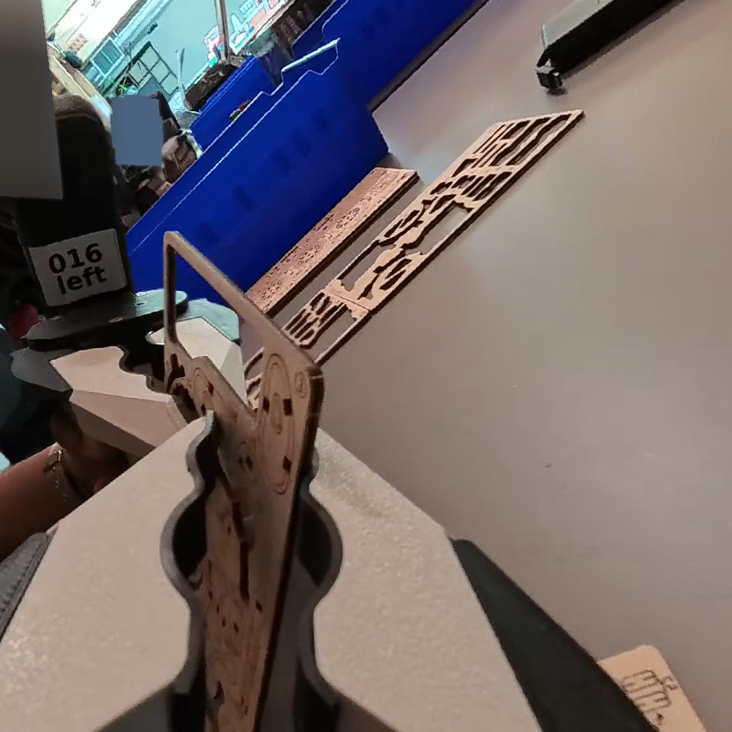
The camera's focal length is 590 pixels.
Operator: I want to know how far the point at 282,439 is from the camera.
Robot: 118 mm
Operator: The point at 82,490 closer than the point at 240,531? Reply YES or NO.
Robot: NO
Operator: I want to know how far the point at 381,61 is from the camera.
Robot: 828 mm
